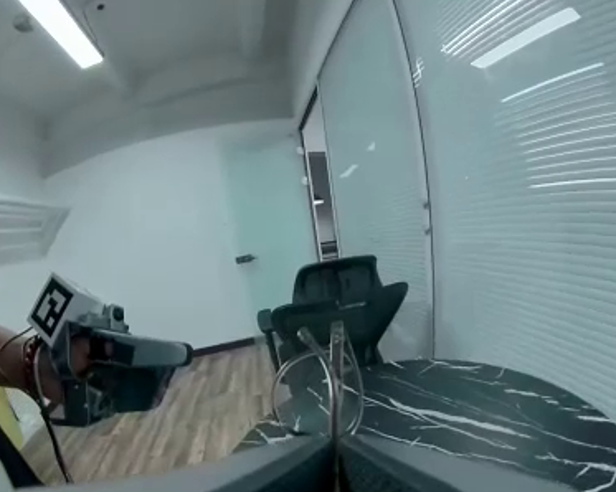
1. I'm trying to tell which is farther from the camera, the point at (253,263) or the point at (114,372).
the point at (253,263)
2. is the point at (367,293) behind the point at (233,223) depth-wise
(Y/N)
N
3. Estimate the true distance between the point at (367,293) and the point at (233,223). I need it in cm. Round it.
218 centimetres
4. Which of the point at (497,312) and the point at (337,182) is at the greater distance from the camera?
the point at (337,182)
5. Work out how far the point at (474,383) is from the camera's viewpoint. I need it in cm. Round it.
46 centimetres
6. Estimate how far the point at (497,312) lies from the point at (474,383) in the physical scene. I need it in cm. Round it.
23 centimetres
